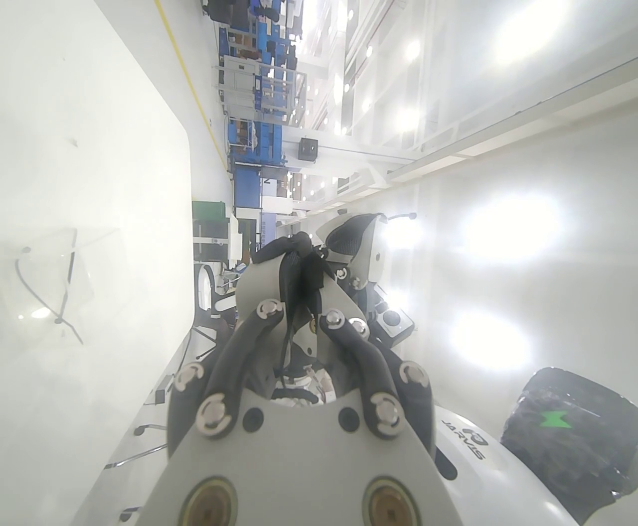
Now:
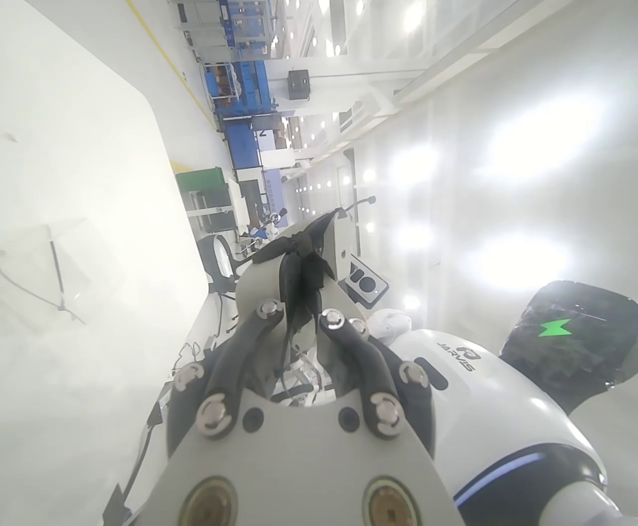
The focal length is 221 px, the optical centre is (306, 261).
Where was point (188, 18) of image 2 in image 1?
[225, 81]
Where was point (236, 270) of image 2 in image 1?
[215, 304]
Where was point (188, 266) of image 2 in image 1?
[182, 293]
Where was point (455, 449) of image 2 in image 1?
out of view
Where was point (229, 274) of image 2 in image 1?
[207, 307]
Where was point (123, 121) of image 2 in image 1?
[166, 148]
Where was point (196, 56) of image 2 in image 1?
[224, 110]
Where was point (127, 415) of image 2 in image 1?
[78, 472]
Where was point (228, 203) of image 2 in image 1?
[225, 236]
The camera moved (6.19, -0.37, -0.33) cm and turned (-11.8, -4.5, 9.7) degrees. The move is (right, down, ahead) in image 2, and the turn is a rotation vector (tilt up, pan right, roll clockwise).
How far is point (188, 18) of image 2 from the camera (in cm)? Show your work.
Match in image 1: (225, 81)
Lens distortion: small
Without the rotation = (225, 81) rotated by (11.8, 4.5, -9.7) degrees = (191, 17)
Disparity in x = 191 - 188 = 3 px, too small to triangulate
Depth ≈ 368.1 cm
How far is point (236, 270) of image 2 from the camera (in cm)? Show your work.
Match in image 1: (215, 304)
Lens distortion: small
Without the rotation = (215, 304) rotated by (11.8, 4.5, -9.7) degrees = (241, 270)
Disparity in x = 241 - 236 = 5 px, too small to triangulate
Depth ≈ 296.2 cm
